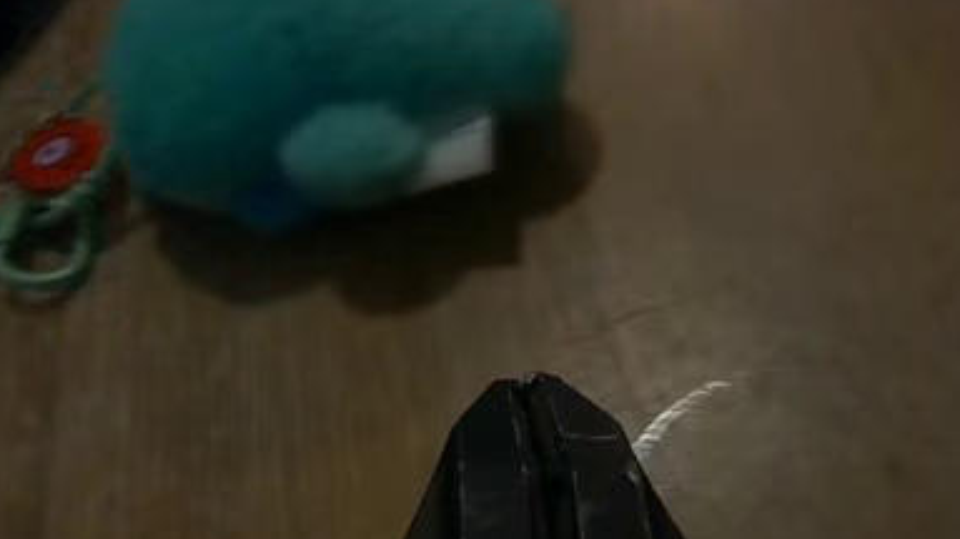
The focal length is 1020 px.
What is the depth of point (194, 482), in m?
0.174
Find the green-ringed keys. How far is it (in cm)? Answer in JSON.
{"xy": [41, 204], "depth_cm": 22.9}
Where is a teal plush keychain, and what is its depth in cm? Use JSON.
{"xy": [327, 58], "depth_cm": 17.8}
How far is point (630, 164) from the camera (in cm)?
18.4
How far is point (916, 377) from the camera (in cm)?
14.1
